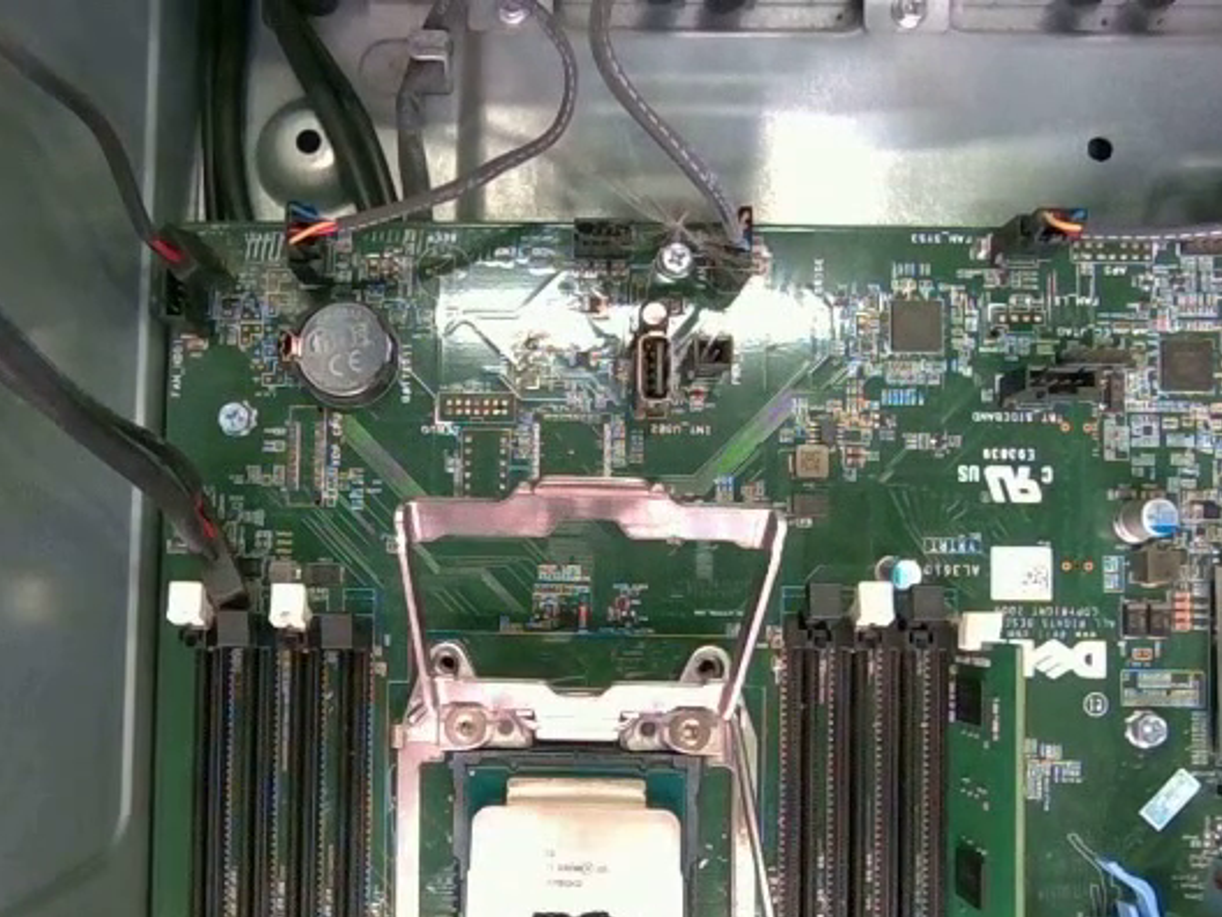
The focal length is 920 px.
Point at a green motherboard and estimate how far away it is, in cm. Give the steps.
Location: (966, 422)
Opposite edges: (161, 664), (1217, 666)
Size in pixels = sqrt((1217 - 161)^2 + (666 - 664)^2) = 1056 px
True size ≈ 22.4 cm
Depth = focal length * true size / size in pixels = 920 * 22.4 / 1056 = 19.5 cm
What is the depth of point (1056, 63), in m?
0.212
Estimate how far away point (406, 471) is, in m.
0.197
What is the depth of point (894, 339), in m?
0.196
